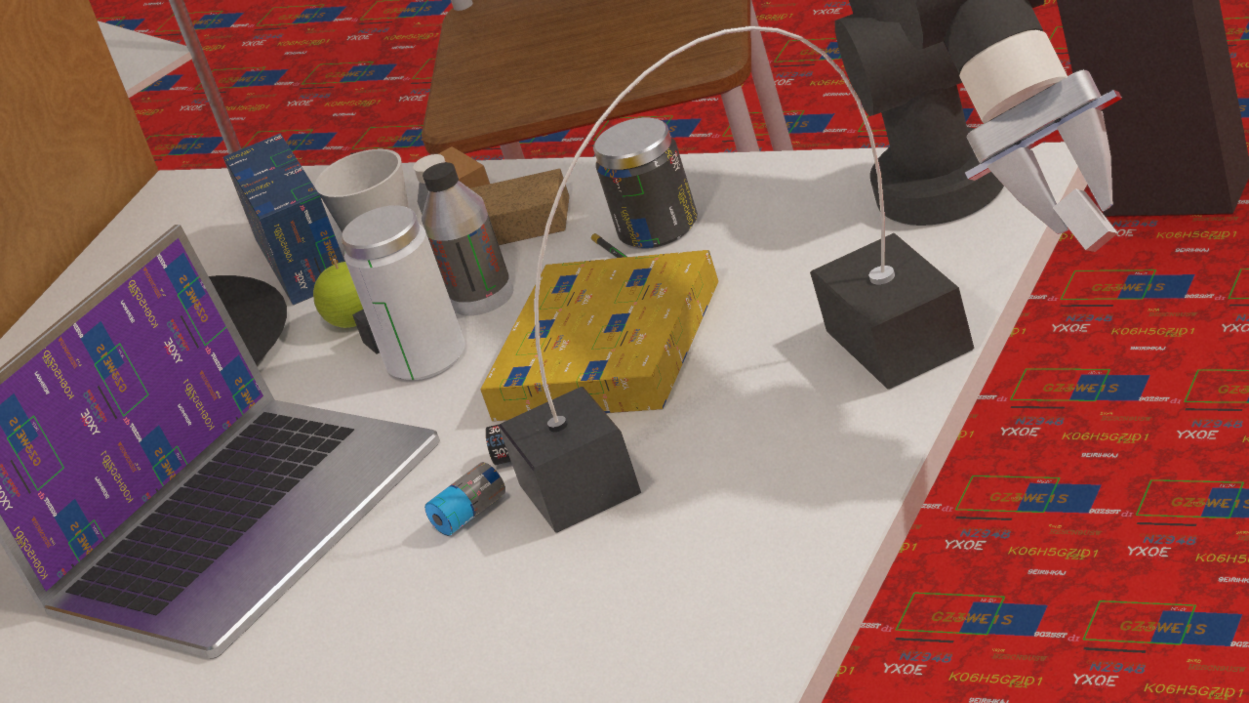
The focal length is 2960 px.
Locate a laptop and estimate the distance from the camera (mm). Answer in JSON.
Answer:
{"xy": [174, 464], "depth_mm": 2582}

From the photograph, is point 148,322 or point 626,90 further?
point 148,322

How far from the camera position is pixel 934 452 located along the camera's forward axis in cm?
235.0

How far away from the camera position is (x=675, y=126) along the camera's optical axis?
15.429ft

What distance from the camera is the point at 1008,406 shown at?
3.798m

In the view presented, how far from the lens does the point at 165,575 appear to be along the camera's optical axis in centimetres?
246.7

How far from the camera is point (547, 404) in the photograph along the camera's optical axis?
7.958 ft

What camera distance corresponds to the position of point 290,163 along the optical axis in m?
2.859

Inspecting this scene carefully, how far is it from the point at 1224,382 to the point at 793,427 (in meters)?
1.432

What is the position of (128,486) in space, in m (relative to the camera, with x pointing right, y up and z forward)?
(-0.426, -0.116, 2.546)

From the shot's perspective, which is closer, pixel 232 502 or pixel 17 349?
pixel 232 502

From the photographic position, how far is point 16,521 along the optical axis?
2461mm

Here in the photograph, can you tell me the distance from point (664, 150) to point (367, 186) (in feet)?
1.158

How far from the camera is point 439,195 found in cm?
266.7

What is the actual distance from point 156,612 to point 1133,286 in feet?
6.186

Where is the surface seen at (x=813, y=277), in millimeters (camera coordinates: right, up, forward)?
(159, 62, 2491)

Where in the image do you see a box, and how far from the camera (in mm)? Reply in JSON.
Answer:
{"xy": [284, 215], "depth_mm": 2785}

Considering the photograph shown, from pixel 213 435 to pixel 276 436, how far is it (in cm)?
5.8

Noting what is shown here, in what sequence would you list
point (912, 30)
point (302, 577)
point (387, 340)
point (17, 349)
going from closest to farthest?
point (912, 30) → point (302, 577) → point (387, 340) → point (17, 349)
